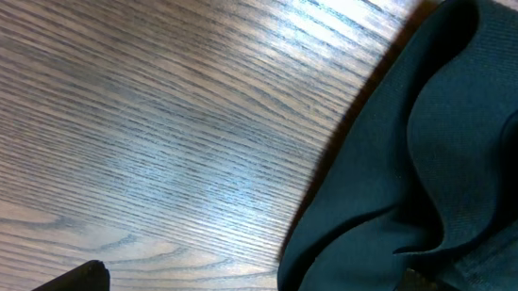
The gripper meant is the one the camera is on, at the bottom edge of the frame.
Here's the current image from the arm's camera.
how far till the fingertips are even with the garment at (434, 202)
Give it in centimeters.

The garment at (434, 202): 7.2 centimetres.

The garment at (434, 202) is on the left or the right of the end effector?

Hmm, right.

